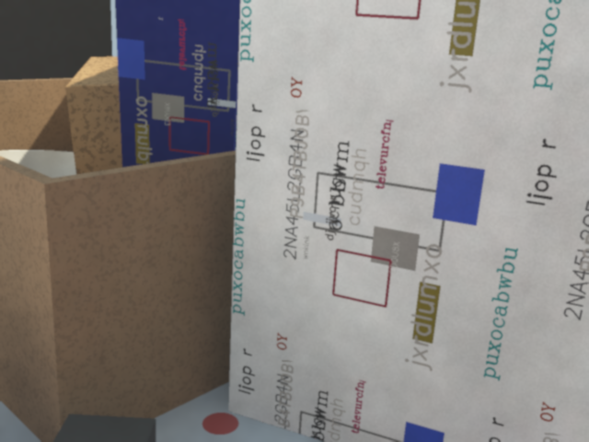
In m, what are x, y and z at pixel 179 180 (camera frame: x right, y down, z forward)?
(-0.049, -0.017, 0.272)

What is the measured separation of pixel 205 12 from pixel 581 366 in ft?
0.722

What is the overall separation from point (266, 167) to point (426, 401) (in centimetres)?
11.6

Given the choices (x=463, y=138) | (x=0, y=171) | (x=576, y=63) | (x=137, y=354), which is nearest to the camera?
(x=576, y=63)

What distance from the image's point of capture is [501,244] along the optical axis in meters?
0.231

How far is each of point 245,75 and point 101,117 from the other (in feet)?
0.473

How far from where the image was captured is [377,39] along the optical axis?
0.229 m

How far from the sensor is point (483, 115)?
0.728 ft

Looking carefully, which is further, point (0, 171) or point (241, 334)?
point (241, 334)

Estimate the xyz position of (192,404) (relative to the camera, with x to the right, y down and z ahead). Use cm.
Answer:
(-4.9, 8.9, 30.8)

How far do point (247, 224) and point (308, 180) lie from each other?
0.036 m

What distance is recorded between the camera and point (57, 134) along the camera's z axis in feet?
1.765

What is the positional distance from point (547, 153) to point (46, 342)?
0.201 metres

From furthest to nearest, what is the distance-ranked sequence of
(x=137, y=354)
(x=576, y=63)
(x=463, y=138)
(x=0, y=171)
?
(x=137, y=354) → (x=0, y=171) → (x=463, y=138) → (x=576, y=63)

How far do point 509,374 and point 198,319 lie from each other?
0.141 metres

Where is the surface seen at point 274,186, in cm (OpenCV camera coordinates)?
(-0.8, -1.4, 26.2)

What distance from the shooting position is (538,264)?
228 mm

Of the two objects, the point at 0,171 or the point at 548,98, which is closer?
the point at 548,98

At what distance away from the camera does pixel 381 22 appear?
0.746 ft

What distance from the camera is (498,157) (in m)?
0.224

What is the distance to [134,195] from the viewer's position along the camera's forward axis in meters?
0.257

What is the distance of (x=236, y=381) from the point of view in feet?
0.975
